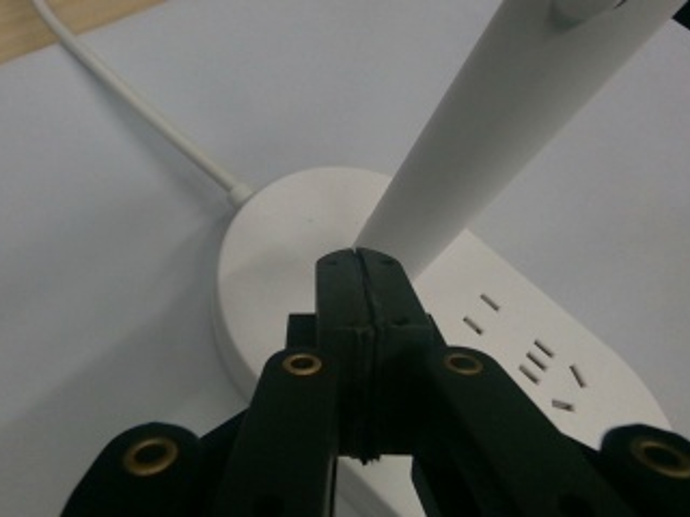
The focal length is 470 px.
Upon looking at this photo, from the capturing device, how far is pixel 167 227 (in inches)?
7.21

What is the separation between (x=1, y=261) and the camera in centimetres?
15.9

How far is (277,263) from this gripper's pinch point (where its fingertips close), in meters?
0.05

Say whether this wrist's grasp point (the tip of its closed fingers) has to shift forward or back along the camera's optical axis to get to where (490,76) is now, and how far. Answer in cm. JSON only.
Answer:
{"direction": "back", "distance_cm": 3.2}

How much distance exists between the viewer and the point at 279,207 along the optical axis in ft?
0.55

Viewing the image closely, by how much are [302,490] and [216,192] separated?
16.5cm

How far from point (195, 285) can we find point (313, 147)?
90 millimetres

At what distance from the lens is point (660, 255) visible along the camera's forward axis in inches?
10.09

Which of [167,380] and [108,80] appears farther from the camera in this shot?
[108,80]

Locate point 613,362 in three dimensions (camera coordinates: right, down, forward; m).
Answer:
(0.097, 0.038, 0.177)

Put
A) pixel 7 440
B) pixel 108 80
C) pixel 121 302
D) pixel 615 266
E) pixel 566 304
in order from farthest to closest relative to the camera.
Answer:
1. pixel 615 266
2. pixel 566 304
3. pixel 108 80
4. pixel 121 302
5. pixel 7 440

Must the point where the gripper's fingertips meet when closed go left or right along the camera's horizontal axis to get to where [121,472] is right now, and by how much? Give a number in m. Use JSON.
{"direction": "left", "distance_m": 0.027}

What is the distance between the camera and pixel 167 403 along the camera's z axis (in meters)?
0.15

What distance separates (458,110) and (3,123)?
0.19 m

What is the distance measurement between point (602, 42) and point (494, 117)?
2.0 cm

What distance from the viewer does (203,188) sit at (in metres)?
0.20

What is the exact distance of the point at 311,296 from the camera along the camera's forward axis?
0.15m

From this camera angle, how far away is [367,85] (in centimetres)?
25.4

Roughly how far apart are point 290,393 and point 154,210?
0.14m

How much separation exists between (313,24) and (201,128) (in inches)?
4.04

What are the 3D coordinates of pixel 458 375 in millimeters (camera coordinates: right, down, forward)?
(17, 17, 71)

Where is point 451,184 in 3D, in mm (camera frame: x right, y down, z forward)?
(23, -16, 103)

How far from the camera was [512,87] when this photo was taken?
8.0 centimetres

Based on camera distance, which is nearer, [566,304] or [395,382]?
[395,382]

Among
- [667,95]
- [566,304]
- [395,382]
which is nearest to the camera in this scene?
[395,382]

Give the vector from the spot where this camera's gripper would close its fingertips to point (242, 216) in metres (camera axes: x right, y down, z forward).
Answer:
(-0.037, -0.022, 0.047)

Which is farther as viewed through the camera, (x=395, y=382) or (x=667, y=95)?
(x=667, y=95)
